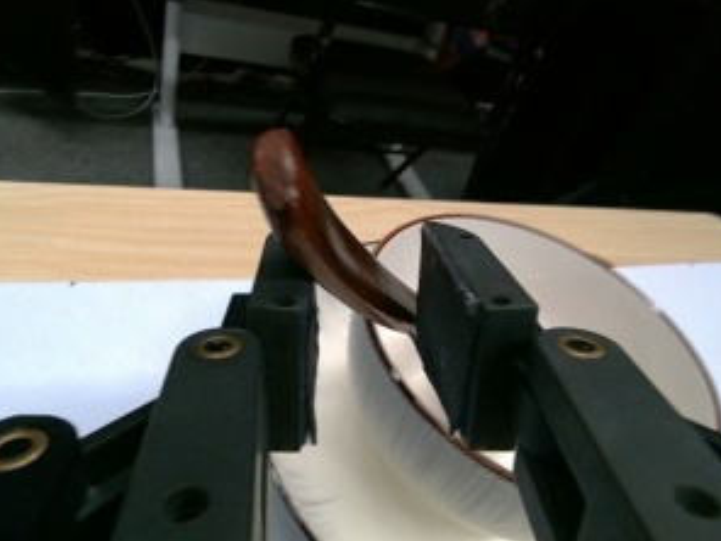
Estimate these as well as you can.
**Question:** how far away is the surface at (356, 393) from the surface at (13, 174)
Measure in centimetres.
**Answer:** ~139.0 centimetres

**Question:** Could you estimate how far the surface at (25, 425) is from the camera? Measure in centimetres.
**Answer:** ~5.8 centimetres

**Question:** I want the one farther from the camera, the surface at (356, 393) or the surface at (461, 188).
**Answer:** the surface at (461, 188)

**Question:** Tell me the distance from the camera to the surface at (386, 142). Measure in centimetres.
**Answer:** ~106.6 centimetres

**Question:** How much distance separates the camera from the surface at (554, 349)? Measure in centimetres.
**Answer:** ~7.4 centimetres

**Question:** For the surface at (339, 391) and the surface at (13, 174), which is farther from the camera?
**Answer:** the surface at (13, 174)

